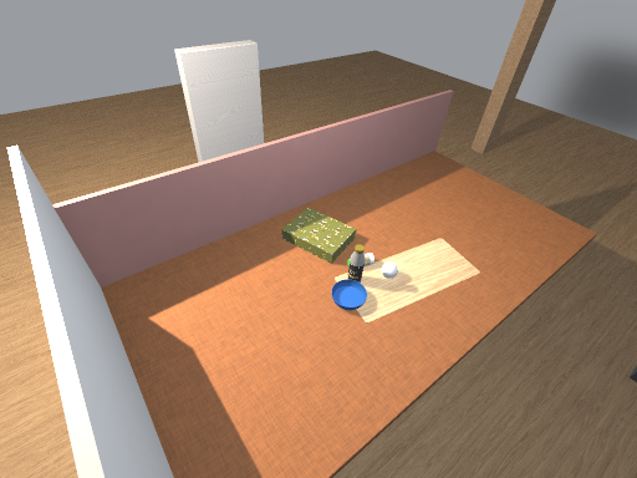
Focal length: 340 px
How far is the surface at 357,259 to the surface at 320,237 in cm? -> 22.5 cm
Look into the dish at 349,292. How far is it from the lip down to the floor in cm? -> 2.5 cm
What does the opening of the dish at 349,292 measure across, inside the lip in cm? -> 11.3 cm
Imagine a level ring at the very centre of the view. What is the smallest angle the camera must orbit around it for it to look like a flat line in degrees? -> 42°
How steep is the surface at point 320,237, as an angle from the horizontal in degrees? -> 0°
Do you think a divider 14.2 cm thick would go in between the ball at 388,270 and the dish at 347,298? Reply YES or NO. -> NO
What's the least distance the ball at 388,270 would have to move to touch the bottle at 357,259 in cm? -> 7.2 cm
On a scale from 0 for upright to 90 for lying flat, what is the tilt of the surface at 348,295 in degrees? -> 90°
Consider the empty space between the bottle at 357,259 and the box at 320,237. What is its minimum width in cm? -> 8.1 cm
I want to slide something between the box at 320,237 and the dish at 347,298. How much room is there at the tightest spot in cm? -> 10.8 cm
